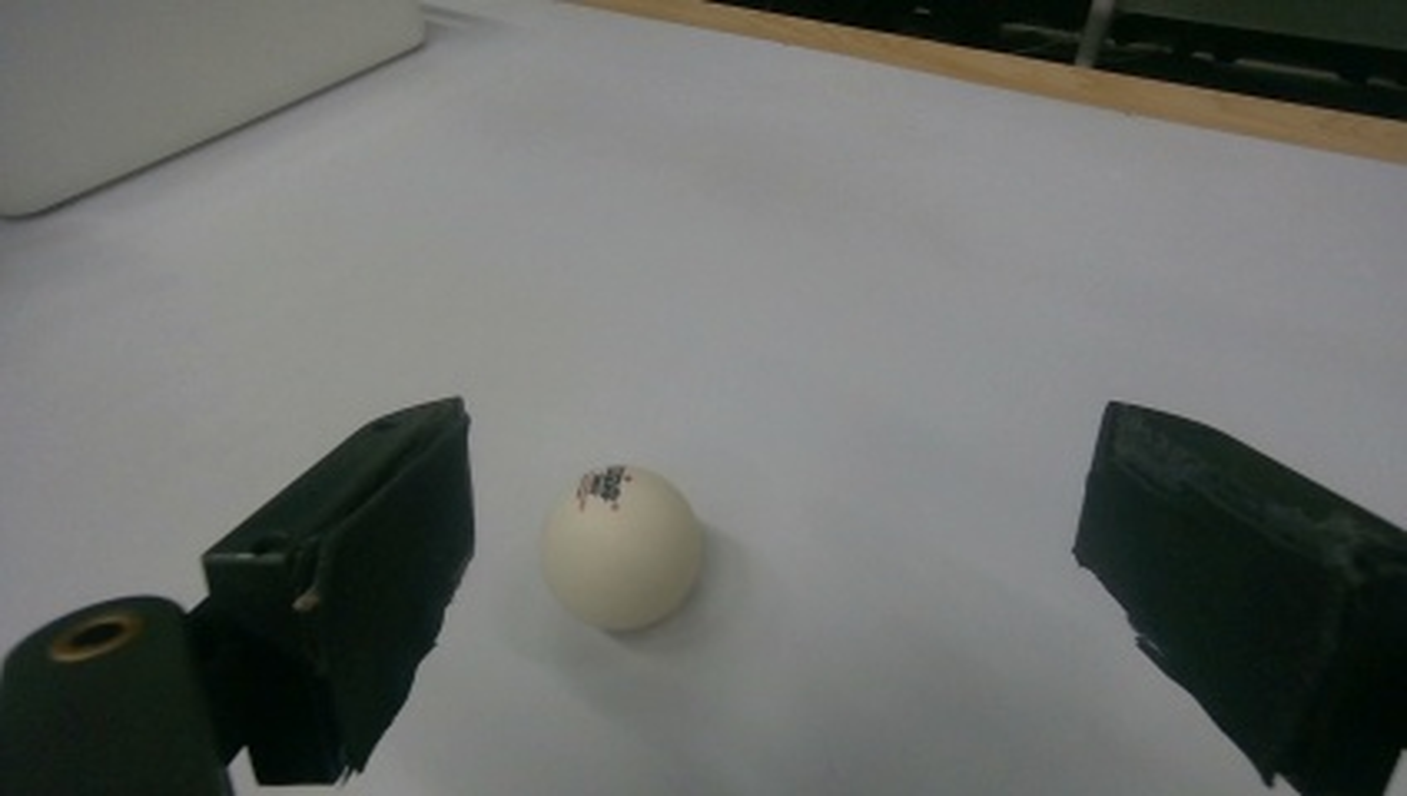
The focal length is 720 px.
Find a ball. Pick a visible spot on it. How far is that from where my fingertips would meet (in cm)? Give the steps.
Where the fingertips would meet: pixel (759, 439), depth: about 11.2 cm
Ball: pixel (622, 548), depth: about 16.3 cm
Forward = object depth - fingertip depth = 16.3 - 11.2 = 5.1 cm
Right of the fingertips: about -2.7 cm
Down from the fingertips: about 2.8 cm
Distance = sqrt(forward^2 + right^2 + down^2) = sqrt(5.1^2 + (-2.7)^2 + 2.8^2) = 6.4 cm
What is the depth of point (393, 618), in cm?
7.2
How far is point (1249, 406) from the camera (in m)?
0.229
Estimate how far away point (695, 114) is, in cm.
39.3
